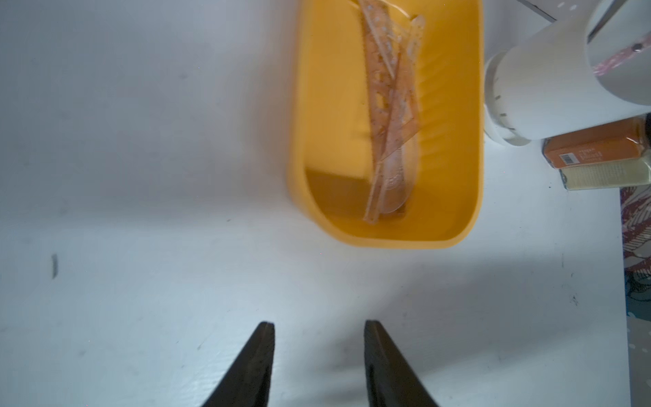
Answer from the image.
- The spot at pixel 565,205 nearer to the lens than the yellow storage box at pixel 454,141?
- no
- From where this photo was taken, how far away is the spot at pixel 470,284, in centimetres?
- 28.3 cm
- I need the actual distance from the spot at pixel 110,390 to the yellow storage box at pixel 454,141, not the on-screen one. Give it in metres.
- 0.316 m
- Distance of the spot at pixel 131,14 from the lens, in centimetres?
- 15.8 cm
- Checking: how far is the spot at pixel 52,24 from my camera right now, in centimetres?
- 14.2 cm
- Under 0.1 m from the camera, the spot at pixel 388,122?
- no
